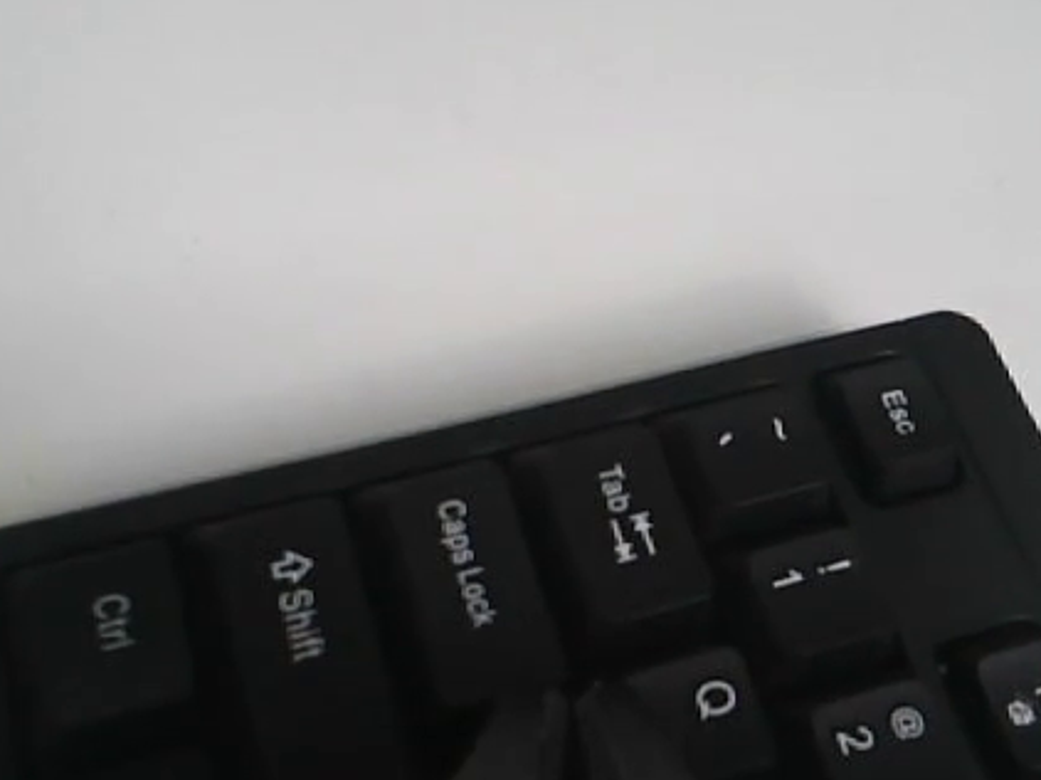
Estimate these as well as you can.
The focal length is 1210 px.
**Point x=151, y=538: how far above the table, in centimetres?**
It's 1.9 cm up.

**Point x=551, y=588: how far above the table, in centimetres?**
Its height is 2.0 cm.

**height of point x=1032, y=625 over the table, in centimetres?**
Its height is 2.1 cm.

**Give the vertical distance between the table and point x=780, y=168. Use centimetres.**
Its height is 0.0 cm.

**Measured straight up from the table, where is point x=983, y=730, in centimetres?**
Its height is 2.2 cm.

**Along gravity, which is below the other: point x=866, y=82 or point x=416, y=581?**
Point x=866, y=82 is lower.

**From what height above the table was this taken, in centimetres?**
It's 14.7 cm up.

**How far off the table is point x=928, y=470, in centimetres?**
It's 2.1 cm up.

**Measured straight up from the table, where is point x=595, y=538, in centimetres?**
It's 2.2 cm up.

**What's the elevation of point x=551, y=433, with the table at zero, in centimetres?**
Its height is 1.8 cm.

